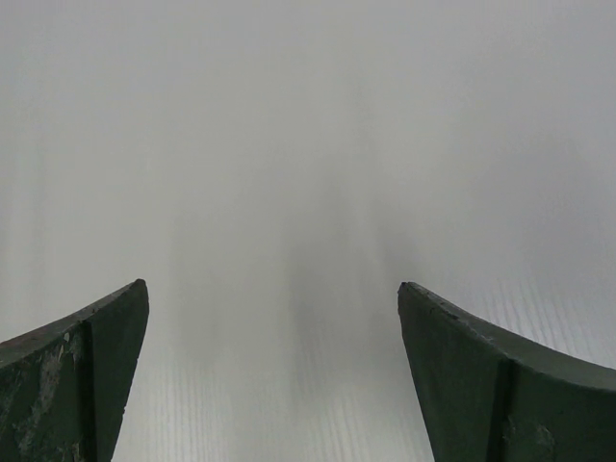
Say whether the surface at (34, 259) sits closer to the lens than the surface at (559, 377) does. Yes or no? no
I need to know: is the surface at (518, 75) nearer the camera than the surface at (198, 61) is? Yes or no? yes
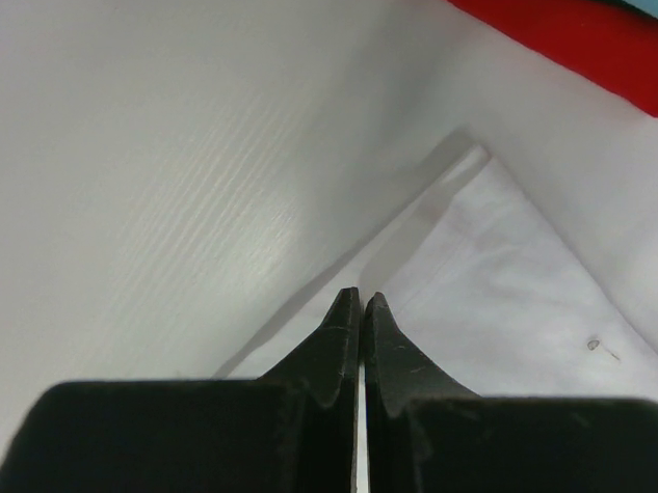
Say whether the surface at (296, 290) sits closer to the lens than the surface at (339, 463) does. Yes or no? no
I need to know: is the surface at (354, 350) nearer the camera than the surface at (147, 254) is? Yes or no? yes
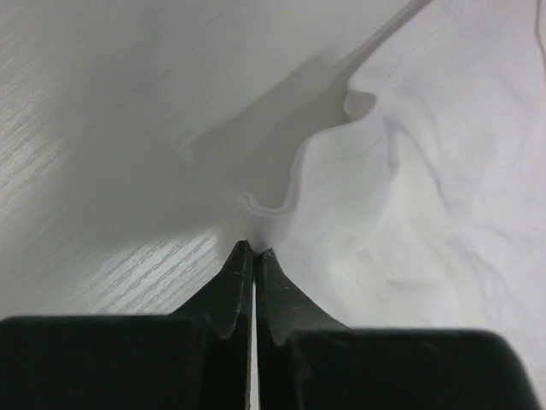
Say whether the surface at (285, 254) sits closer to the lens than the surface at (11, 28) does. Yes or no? no
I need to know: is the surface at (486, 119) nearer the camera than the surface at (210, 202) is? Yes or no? no
